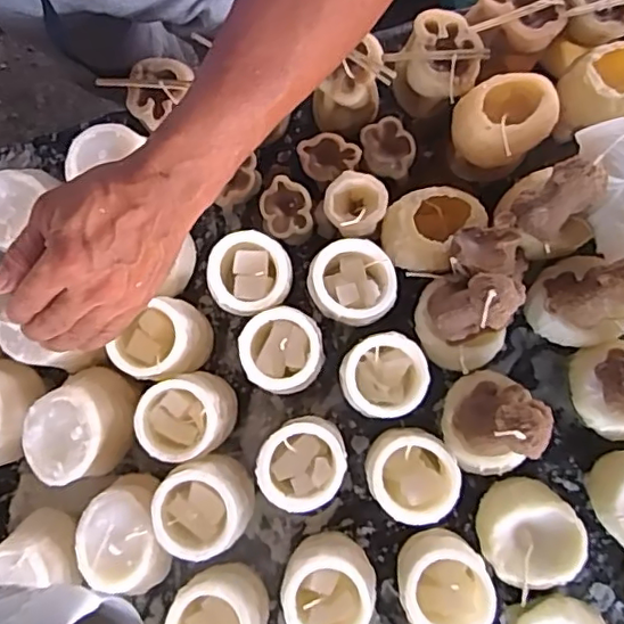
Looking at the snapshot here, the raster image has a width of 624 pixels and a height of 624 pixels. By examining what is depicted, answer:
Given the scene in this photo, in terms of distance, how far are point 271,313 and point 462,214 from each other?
0.562 ft

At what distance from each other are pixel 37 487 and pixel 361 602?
0.30m

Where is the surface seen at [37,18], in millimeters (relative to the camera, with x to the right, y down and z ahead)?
(-257, -275, 562)

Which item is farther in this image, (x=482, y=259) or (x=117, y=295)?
(x=482, y=259)

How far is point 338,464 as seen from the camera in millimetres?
455

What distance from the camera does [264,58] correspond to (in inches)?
14.02

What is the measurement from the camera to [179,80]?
1.666 ft

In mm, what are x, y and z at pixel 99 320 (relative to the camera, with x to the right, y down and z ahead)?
(-138, 5, 403)

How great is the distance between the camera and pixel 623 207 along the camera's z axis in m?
0.45

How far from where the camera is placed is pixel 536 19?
1.661 ft

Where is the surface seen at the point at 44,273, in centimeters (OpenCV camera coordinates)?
(-16.0, -2.3, 36.9)

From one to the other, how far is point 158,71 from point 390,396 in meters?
0.33

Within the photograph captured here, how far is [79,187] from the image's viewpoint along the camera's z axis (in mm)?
374

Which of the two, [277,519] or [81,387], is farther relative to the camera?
[277,519]

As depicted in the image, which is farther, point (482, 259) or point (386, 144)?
point (386, 144)

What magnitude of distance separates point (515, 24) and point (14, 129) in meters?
1.14

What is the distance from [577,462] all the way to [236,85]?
41.1cm

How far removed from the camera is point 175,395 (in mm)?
475

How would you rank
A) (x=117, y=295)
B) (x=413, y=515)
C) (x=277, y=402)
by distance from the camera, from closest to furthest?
1. (x=117, y=295)
2. (x=413, y=515)
3. (x=277, y=402)

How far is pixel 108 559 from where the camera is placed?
451 mm

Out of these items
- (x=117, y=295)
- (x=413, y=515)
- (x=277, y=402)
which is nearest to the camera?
(x=117, y=295)

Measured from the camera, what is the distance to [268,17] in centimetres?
34.7

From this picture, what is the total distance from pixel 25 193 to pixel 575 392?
1.491ft
